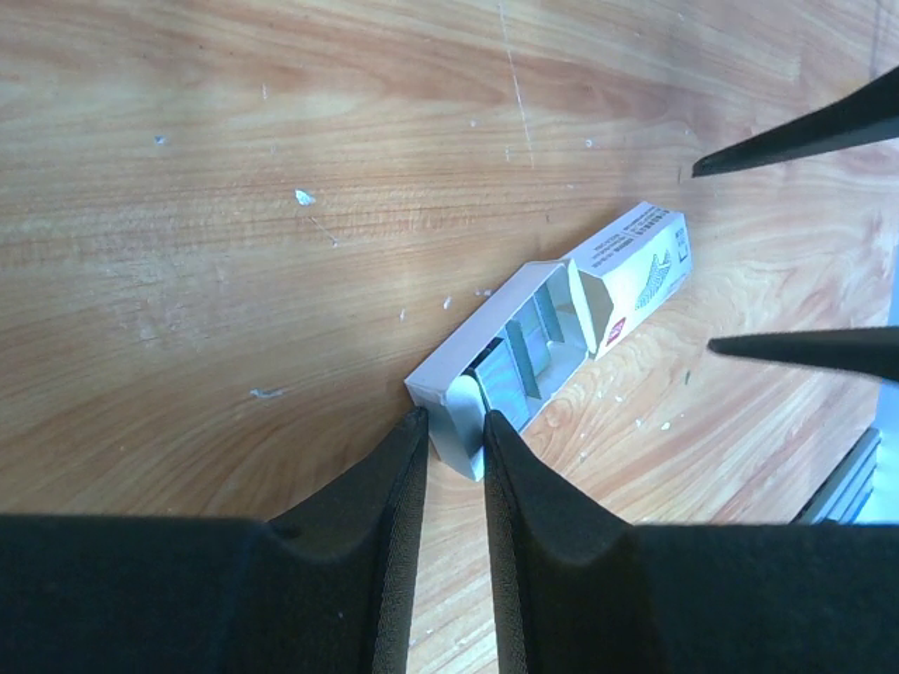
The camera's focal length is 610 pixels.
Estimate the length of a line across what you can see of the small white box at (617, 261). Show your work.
Real span ~ 3.0 cm
Edges: (595, 234), (656, 307)
Apparent span = sqrt((656 - 595)**2 + (307 - 234)**2) = 95 px
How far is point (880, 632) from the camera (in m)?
0.03
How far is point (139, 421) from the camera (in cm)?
10.5
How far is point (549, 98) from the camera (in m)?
0.17
